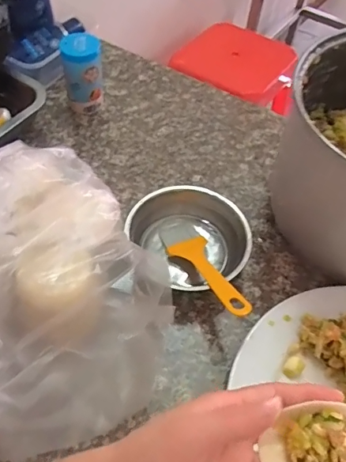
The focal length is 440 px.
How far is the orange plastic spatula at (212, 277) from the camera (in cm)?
40.5
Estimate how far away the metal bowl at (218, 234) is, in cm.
44.3
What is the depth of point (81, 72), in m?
0.539
